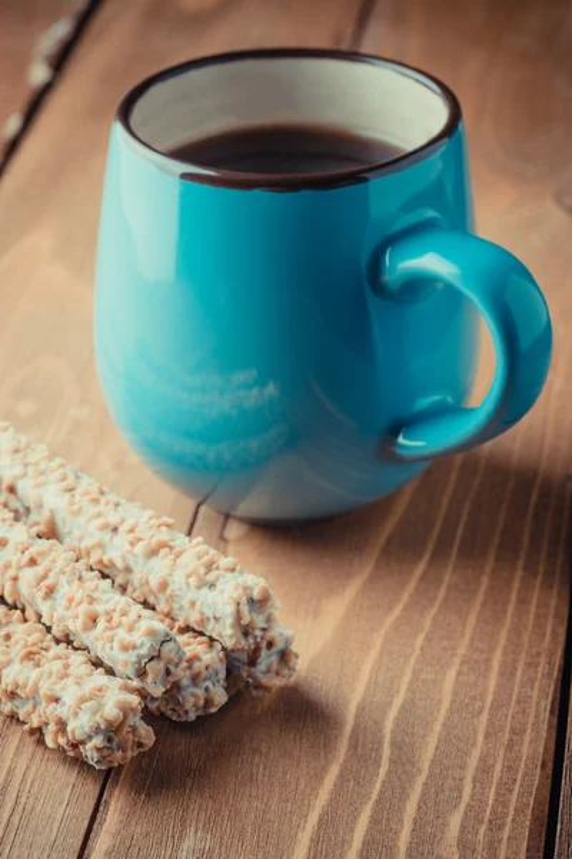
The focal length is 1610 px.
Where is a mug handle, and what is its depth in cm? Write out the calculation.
Position in the image: (502, 319)
Opposite edges: (462, 234), (485, 440)
Apparent span = √((485 - 462)² + (440 - 234)²) = 207 px
Actual span ≈ 4.9 cm
Depth = focal length × actual span / apparent span = 1610 × 4.9 / 207 = 38.1 cm
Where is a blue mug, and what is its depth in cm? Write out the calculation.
Position in the image: (302, 289)
Opposite edges: (203, 62), (388, 491)
Apparent span = √((388 - 203)² + (491 - 62)²) = 467 px
Actual span ≈ 11.8 cm
Depth = focal length × actual span / apparent span = 1610 × 11.8 / 467 = 40.7 cm
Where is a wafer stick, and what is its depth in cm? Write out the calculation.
Position in the image: (195, 679)
Opposite edges: (185, 720), (203, 636)
Apparent span = √((203 - 185)² + (720 - 636)²) = 86 px
Actual span ≈ 2.0 cm
Depth = focal length × actual span / apparent span = 1610 × 2.0 / 86 = 37.4 cm
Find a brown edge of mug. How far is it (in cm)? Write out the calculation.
Position in the image: (291, 179)
Opposite edges: (122, 128), (459, 122)
Apparent span = √((459 - 122)² + (128 - 122)²) = 337 px
Actual span ≈ 8.1 cm
Depth = focal length × actual span / apparent span = 1610 × 8.1 / 337 = 38.7 cm
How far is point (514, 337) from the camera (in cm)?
38.0
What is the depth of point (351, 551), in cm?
44.4
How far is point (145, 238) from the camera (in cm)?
40.4
